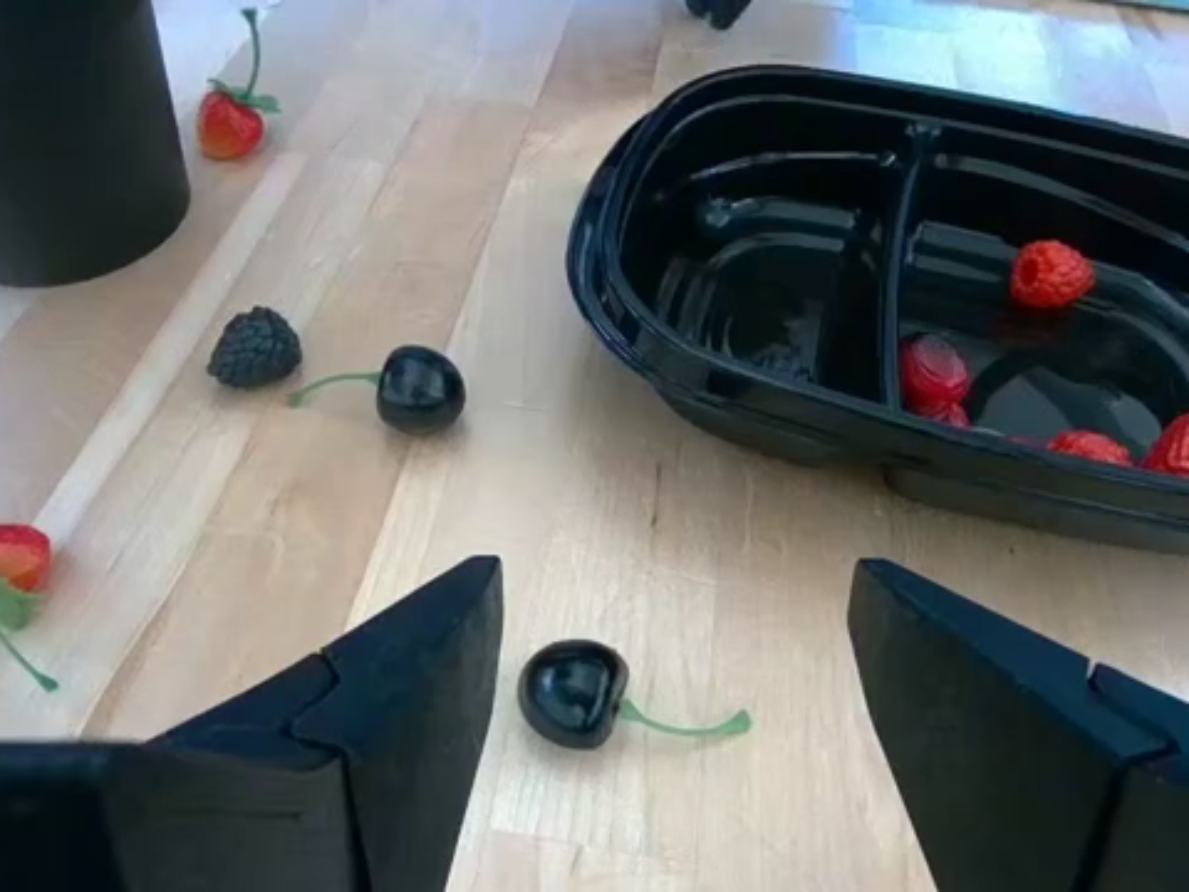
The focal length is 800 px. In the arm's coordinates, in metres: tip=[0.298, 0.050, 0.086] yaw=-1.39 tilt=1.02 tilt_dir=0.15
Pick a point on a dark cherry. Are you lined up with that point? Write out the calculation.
Dark cherry: pixel (570, 690)
Spot straight below the gripper: (636, 793)
Offset right in the image ≈ -0.015 m
Offset up in the image ≈ 0.017 m
Image right, in the arm's axes = (cos(yaw), sin(yaw)) = (cos(-1.39), sin(-1.39)) = (0.180, -0.984)
Image up, in the arm's axes = (-sin(yaw), cos(yaw)) = (0.984, 0.180)
Move = offset right × image right + offset up × image up = -0.015 × (0.180, -0.984) + 0.017 × (0.984, 0.180) = (0.014, 0.018) m
New position = tip + move = (0.298, 0.050) + (0.014, 0.018) = (0.312, 0.068) m
Length of the move = √(0.014² + 0.018²) = 0.023 m
Lined up (within 0.02 m)? 0.023 ≥ 0.02, so no
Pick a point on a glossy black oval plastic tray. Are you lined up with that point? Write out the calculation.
Glossy black oval plastic tray: pixel (803, 434)
Spot straight below the gripper: (636, 793)
Offset right in the image ≈ 0.041 m
Offset up in the image ≈ 0.076 m
Image right, in the arm's axes = (cos(yaw), sin(yaw)) = (cos(-1.39), sin(-1.39)) = (0.180, -0.984)
Image up, in the arm's axes = (-sin(yaw), cos(yaw)) = (0.984, 0.180)
Move = offset right × image right + offset up × image up = 0.041 × (0.180, -0.984) + 0.076 × (0.984, 0.180) = (0.082, -0.027) m
New position = tip + move = (0.298, 0.050) + (0.082, -0.027) = (0.380, 0.023) m
Length of the move = √(0.082² + (-0.027)²) = 0.086 m
Lined up (within 0.02 m)? 0.086 ≥ 0.02, so no
